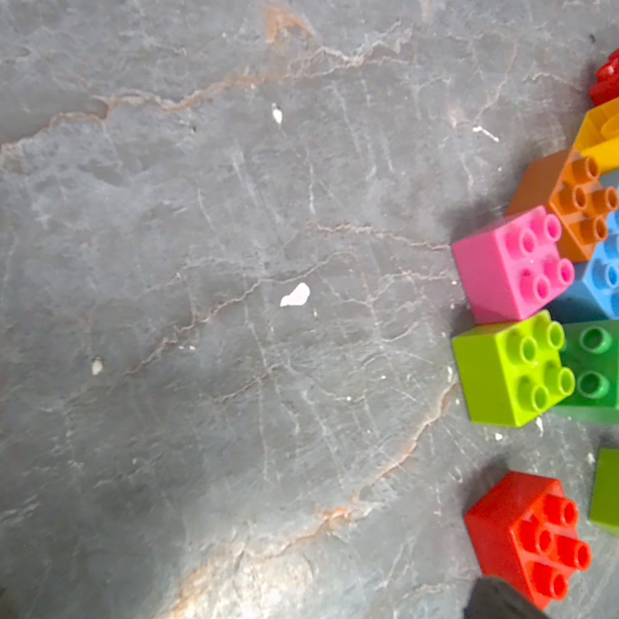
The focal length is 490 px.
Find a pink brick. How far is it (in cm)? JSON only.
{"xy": [512, 267], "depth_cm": 17.5}
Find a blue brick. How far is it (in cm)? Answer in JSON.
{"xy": [609, 280], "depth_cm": 19.9}
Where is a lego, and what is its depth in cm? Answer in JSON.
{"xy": [522, 523], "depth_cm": 17.1}
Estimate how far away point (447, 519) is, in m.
0.178
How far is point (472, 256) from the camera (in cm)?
18.3
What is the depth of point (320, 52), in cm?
16.6
